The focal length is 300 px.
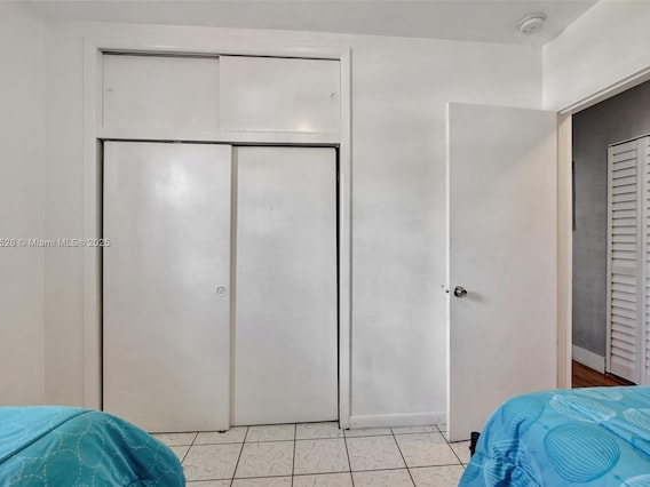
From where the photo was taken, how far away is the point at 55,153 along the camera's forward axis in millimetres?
1792

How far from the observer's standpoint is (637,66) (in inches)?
53.7

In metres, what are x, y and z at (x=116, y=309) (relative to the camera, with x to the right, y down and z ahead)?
(-1.26, 0.40, 1.84)

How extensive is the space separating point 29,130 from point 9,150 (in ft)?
0.57

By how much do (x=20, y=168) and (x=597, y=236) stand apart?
13.6 ft

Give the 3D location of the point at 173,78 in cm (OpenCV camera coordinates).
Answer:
(-93, -102, 187)

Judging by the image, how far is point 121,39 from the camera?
1790mm

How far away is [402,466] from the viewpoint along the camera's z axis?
1.58m

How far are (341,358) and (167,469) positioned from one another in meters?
1.09

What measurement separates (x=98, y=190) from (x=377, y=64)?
188cm

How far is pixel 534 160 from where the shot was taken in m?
1.79

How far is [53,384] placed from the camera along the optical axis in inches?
71.1

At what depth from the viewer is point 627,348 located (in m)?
2.33

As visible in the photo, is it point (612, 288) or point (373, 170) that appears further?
point (612, 288)

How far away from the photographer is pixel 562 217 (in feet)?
6.16

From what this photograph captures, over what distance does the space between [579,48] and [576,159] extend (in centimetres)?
149

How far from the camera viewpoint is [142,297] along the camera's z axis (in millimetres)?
1852

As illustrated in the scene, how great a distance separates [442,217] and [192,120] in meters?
1.68

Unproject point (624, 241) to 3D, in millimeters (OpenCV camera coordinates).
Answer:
(2402, -14, 2373)
